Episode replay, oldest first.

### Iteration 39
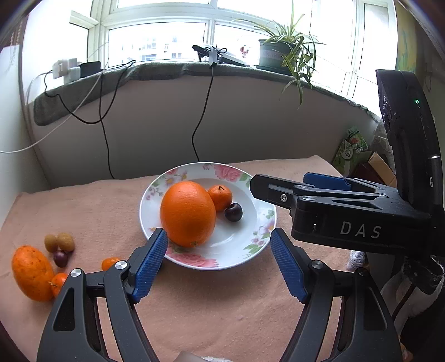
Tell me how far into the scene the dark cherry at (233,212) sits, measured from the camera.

22.2 cm


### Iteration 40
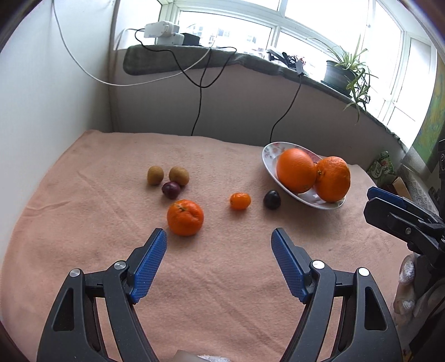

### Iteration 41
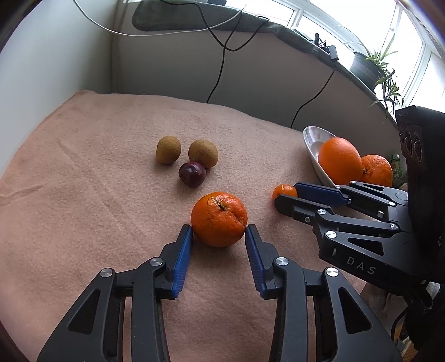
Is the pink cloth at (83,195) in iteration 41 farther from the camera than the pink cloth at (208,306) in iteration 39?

Nope

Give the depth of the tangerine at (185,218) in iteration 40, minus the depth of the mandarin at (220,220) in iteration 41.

6.5 cm

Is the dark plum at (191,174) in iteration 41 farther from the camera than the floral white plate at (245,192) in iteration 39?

Nope

